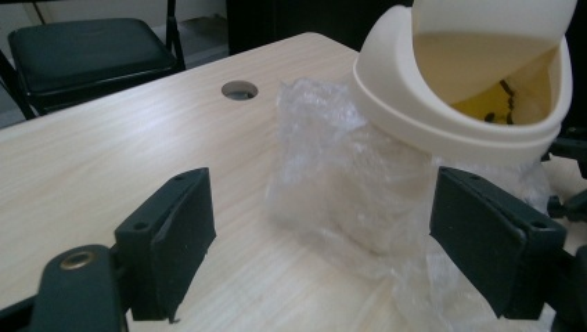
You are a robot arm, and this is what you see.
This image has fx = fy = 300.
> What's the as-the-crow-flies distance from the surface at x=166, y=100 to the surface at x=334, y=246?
27.3 centimetres.
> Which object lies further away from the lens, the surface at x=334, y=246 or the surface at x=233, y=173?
The surface at x=233, y=173.
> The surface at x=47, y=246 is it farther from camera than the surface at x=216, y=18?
No.
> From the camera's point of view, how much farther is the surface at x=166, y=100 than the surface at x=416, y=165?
19.5 centimetres.
